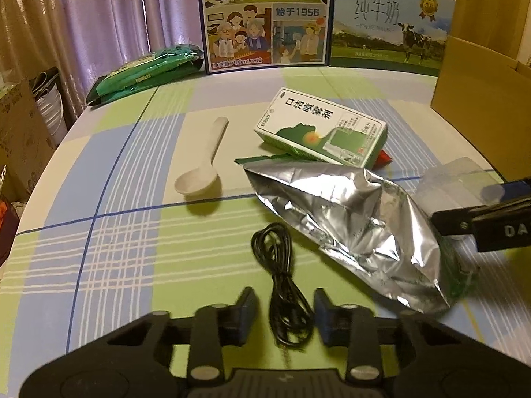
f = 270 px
Q1. Within the frame, could more equal-width items be lined up side by side to the right of the crumpled foil pouch than to its left?
A1. No

Q2. If this image were split down the middle into two tiles, which tile would hold the green wipes pack, left or right?
A2. Left

Q3. To increase the gap between the green wipes pack and the crumpled foil pouch by moving only the green wipes pack, do I sweep it left or right in the image?
A3. Left

Q4. If an ultrasonic sensor beside the lens pinged both, which echo would return last: the green wipes pack or the crumpled foil pouch?
A4. The green wipes pack

